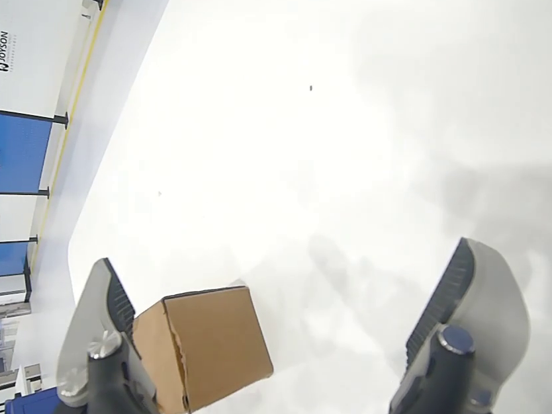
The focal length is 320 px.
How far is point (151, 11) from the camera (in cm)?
199.3
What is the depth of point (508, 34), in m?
0.146
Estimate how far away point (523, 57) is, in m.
0.143
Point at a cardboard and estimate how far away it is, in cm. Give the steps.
Pixel: (200, 346)
Edge pixels: (184, 294), (219, 399)
Span in pixels = sqrt((219 - 184)**2 + (399 - 294)**2) = 111 px
Physical span ~ 8.2 cm
Depth = focal length * physical span / span in pixels = 320 * 8.2 / 111 = 23.6 cm
